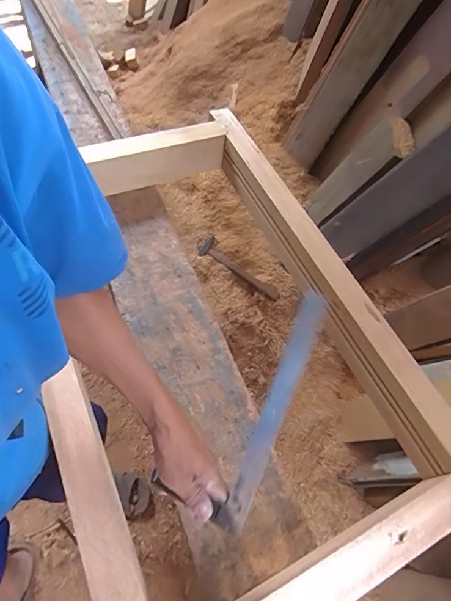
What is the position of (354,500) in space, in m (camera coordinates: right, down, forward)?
(0.343, 0.531, 1.049)

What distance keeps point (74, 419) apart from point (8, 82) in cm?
45.2

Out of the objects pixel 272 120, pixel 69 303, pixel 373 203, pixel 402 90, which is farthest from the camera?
pixel 272 120

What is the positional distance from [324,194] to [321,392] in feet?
1.863

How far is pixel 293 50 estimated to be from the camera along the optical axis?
117.3 centimetres

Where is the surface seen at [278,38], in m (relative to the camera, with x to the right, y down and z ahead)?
(0.163, -0.796, 1.202)

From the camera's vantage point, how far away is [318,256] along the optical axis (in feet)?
2.510

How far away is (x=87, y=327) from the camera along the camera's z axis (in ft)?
1.512

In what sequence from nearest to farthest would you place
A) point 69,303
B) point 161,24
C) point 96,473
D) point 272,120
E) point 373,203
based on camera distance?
point 69,303 → point 96,473 → point 373,203 → point 272,120 → point 161,24

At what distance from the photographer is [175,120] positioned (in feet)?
4.318

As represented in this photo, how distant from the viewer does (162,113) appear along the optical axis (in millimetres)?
1346

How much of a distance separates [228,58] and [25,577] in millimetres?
1627

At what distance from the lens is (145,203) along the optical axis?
906 millimetres

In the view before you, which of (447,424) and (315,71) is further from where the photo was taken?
(315,71)

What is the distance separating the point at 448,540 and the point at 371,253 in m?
0.647

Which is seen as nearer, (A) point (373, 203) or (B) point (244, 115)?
(A) point (373, 203)

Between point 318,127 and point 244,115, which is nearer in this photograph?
point 318,127

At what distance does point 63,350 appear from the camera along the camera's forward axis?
1.402 ft

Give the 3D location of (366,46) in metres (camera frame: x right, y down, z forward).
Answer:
(0.314, -0.565, 0.878)

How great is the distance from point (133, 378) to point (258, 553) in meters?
0.342

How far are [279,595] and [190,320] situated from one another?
458 millimetres

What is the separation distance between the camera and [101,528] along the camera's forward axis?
0.498m

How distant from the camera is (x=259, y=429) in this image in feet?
1.652
